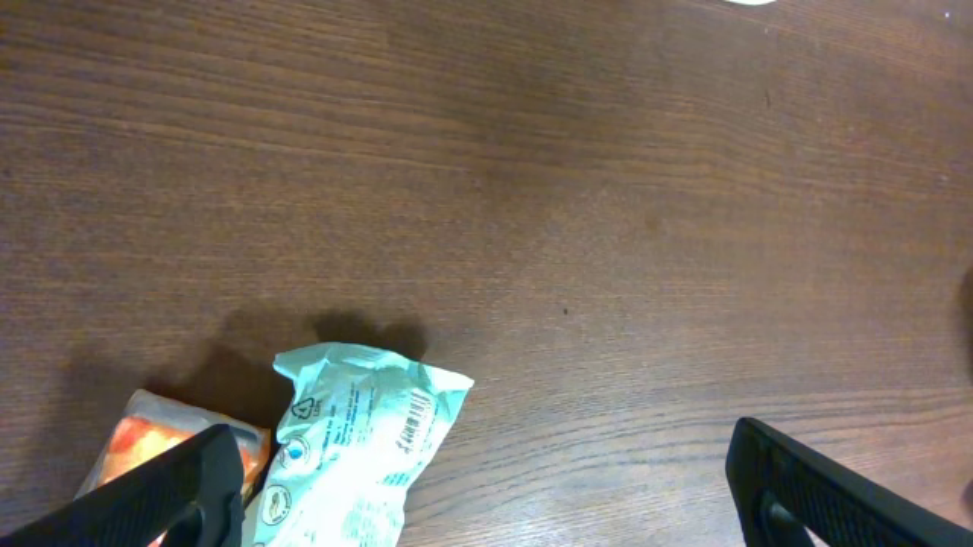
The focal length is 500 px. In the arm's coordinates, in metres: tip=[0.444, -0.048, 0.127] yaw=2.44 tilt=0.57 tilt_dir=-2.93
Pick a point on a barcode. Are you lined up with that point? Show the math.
Barcode: at (420, 404)
Where the gripper would land: (381, 352)
Offset right in the image ≈ 0.015 m
Offset up in the image ≈ -0.021 m
Image right, in the arm's axes = (cos(yaw), sin(yaw)) = (cos(2.44), sin(2.44)) = (-0.764, 0.645)
Image up, in the arm's axes = (-sin(yaw), cos(yaw)) = (-0.645, -0.764)
Move = offset right * image right + offset up * image up = 0.015 * (-0.764, 0.645) + (-0.021) * (-0.645, -0.764) = (0.002, 0.026) m
Target = tip + move = (0.444, -0.048) + (0.002, 0.026) = (0.446, -0.022) m
Distance to move = sqrt(0.002^2 + 0.026^2) = 0.026 m
Lined up (within 0.02 m)? 0.026 >= 0.02, so no
